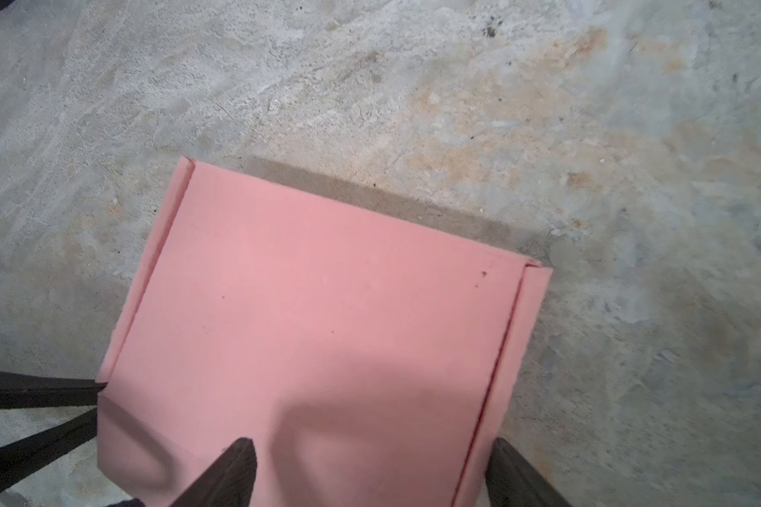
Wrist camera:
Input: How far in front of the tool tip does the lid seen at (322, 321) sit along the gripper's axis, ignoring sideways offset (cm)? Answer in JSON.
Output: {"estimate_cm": 3.0}
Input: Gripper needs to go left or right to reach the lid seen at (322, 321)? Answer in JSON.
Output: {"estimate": "left"}
